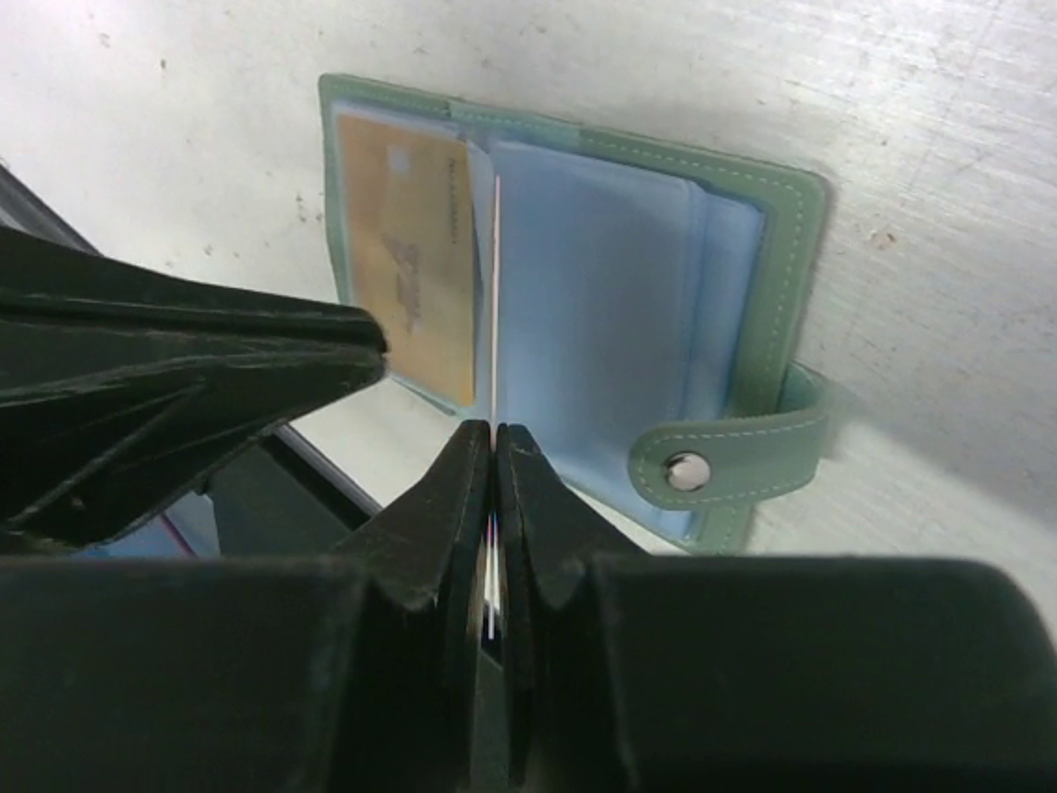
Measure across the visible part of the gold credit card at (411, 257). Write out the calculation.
Physical size: about 8.8 cm
Endpoints: (401, 127), (423, 388)
Size in pixels = sqrt((423 - 401)^2 + (388 - 127)^2) = 262 px
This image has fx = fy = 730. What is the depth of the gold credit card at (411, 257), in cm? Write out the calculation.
Depth = focal length * physical size / size in pixels = 730 * 8.8 / 262 = 24.5 cm
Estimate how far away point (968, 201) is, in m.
0.127
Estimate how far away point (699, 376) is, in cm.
17.2
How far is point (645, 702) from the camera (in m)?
0.031
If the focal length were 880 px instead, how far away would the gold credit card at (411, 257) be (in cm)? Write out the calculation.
Depth = focal length * physical size / size in pixels = 880 * 8.8 / 262 = 29.6 cm
